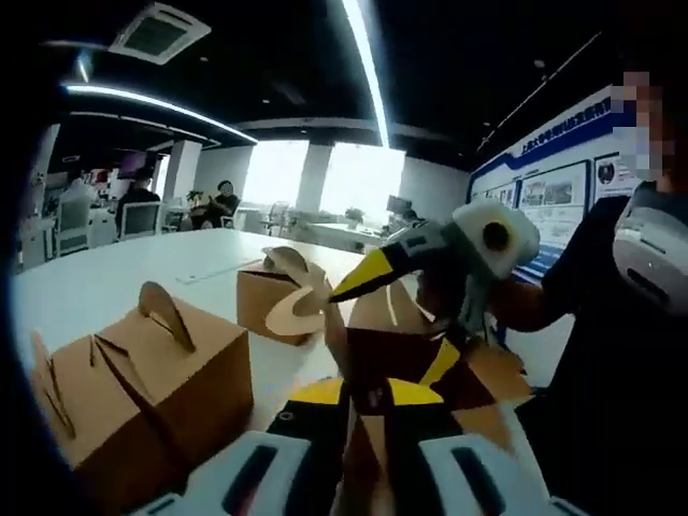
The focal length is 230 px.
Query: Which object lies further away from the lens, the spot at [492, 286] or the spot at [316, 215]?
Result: spot at [316, 215]
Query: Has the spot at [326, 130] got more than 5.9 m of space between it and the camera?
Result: No
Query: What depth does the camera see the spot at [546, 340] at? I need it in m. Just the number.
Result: 1.25
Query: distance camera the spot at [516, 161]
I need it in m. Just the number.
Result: 2.03
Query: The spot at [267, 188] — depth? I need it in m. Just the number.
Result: 4.42
